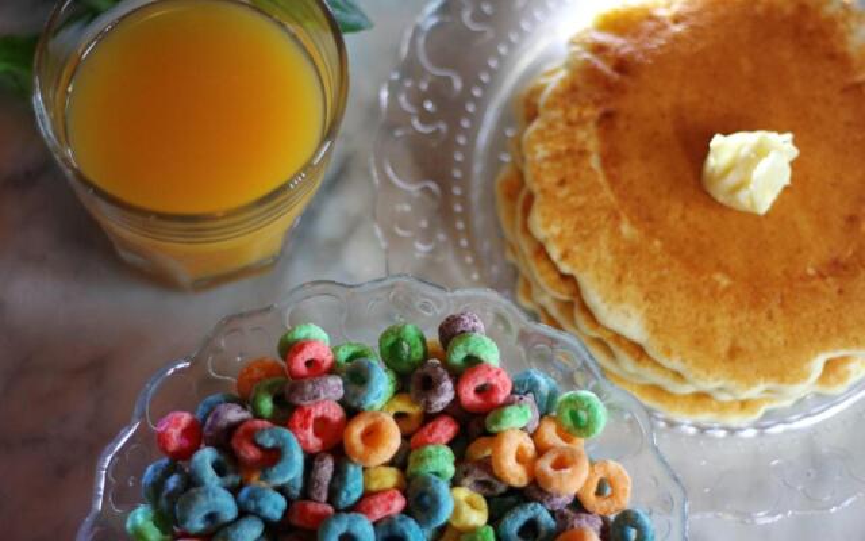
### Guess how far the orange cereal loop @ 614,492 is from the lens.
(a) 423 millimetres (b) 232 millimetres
a

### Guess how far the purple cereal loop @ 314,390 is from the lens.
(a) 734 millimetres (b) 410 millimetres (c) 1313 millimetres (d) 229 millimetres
b

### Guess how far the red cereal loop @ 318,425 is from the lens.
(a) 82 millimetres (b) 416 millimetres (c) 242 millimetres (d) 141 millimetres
b

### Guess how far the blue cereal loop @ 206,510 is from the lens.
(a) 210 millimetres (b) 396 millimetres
b

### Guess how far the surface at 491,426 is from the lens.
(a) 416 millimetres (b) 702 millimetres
a

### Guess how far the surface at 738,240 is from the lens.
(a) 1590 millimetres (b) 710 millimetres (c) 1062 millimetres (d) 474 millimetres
d

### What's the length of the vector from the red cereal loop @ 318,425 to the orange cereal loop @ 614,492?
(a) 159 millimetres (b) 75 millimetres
b

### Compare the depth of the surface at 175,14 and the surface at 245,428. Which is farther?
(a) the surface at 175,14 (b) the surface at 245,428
a

